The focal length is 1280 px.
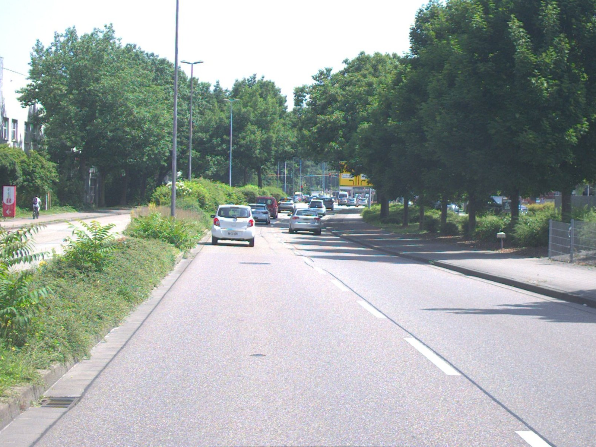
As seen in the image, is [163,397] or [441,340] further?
[441,340]

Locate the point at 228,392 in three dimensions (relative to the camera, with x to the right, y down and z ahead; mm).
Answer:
(-568, 1373, 10470)

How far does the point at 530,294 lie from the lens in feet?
75.9

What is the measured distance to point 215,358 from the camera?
12.7 meters

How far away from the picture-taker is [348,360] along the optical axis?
12672 millimetres

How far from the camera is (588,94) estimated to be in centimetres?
3693

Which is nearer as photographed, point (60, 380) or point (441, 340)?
point (60, 380)

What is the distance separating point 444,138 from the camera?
39.9 meters

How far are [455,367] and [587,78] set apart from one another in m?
27.1

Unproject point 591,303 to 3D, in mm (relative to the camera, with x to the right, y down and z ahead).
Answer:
(4737, 1284, 20581)

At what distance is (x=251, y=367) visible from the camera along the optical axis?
12.1 meters

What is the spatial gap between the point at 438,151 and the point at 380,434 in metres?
38.2

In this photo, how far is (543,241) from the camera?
42.5m

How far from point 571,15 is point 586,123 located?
317 cm

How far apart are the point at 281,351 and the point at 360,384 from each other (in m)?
2.61

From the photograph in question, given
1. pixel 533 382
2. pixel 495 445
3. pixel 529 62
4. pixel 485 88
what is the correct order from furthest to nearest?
pixel 485 88 → pixel 529 62 → pixel 533 382 → pixel 495 445

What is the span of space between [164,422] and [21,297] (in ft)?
7.94

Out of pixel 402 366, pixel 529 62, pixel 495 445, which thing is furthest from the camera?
pixel 529 62

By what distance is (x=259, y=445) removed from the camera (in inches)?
322

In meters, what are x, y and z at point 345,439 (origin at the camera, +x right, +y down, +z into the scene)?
(0.31, 1.40, 8.35)

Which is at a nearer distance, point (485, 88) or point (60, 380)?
point (60, 380)

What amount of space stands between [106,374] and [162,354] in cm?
148

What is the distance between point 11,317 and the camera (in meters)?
10.7
